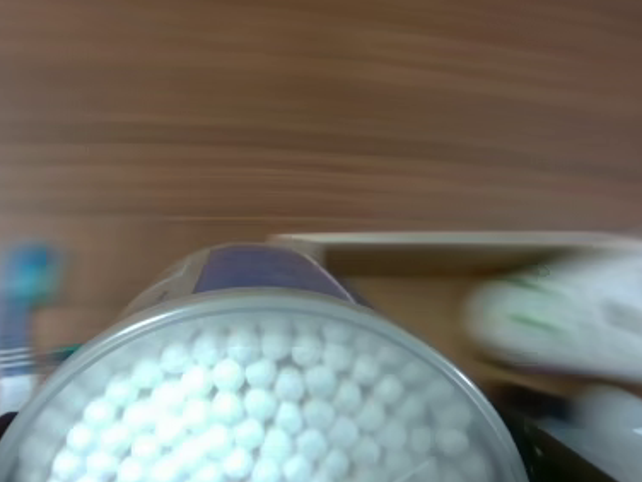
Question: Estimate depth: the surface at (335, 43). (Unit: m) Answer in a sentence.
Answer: Looking through the camera, the surface at (335, 43) is about 0.376 m away.

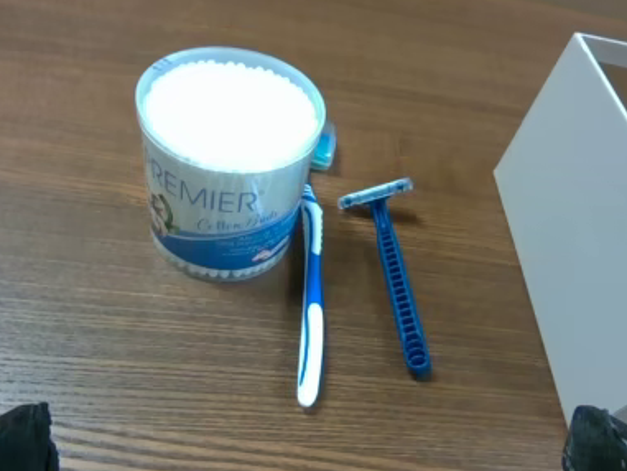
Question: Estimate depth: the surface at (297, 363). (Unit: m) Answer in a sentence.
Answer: Looking through the camera, the surface at (297, 363) is about 0.241 m away.

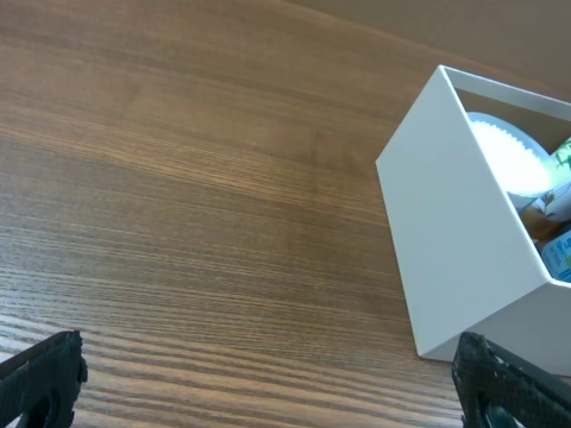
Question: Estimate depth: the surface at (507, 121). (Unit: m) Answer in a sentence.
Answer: Looking through the camera, the surface at (507, 121) is about 0.329 m away.

